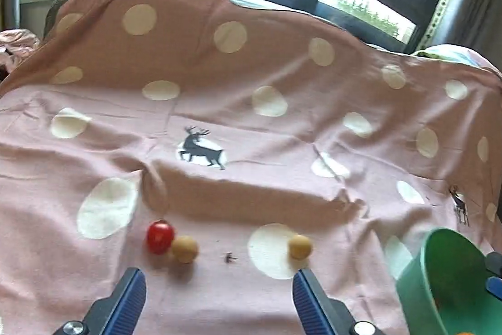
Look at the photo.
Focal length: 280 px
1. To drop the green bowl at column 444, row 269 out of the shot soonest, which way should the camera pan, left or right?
Left.
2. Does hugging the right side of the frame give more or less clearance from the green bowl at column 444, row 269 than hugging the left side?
Less.
